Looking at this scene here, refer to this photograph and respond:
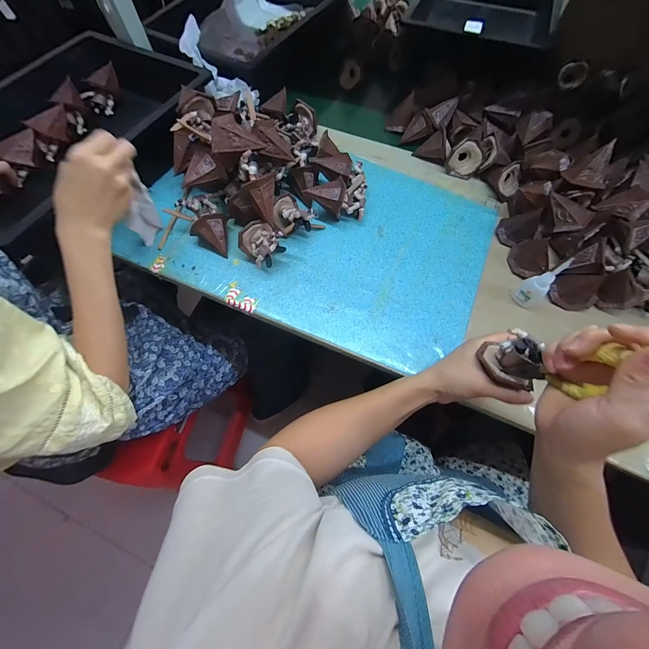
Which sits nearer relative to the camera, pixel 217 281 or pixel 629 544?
pixel 217 281

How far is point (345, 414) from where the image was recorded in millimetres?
367

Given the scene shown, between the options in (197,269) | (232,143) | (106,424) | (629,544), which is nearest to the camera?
(106,424)

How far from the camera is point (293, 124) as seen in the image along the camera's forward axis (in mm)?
561

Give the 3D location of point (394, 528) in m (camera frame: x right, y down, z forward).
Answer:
(0.052, 0.151, 0.218)

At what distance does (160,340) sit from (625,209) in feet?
2.73

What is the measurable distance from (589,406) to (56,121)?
900 millimetres

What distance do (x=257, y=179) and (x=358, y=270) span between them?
20.2 cm

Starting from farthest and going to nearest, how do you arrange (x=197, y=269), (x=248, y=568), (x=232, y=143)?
1. (x=197, y=269)
2. (x=232, y=143)
3. (x=248, y=568)

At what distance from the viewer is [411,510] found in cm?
23.7

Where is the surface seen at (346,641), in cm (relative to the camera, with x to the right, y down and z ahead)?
(1.0, 13.9, 12.8)

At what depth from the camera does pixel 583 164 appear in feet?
1.51

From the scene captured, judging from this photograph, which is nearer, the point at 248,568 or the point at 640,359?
the point at 248,568

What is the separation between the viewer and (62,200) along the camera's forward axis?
33.3 centimetres

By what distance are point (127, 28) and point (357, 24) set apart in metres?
0.52

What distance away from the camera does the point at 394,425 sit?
374 millimetres

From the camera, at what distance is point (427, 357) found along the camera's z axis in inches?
16.63

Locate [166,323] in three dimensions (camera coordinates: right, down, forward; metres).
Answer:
(-0.331, -0.003, 0.616)

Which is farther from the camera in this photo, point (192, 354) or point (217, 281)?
point (192, 354)

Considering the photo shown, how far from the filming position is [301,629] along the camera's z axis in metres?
0.12

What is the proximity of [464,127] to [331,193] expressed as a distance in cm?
31.5

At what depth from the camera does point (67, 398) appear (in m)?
0.32

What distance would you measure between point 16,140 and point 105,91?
20.2 centimetres
